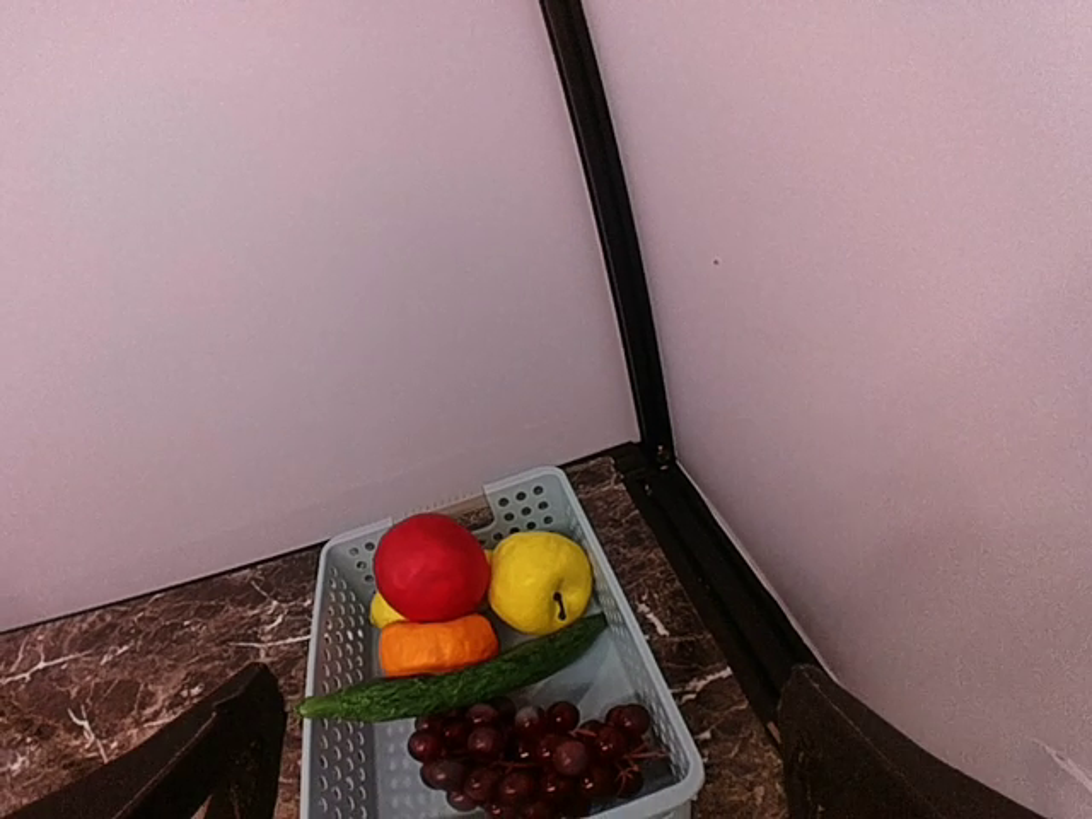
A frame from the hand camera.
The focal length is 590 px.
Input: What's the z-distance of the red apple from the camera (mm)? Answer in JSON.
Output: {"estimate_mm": 366}
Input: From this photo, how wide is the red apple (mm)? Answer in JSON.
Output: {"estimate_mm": 78}
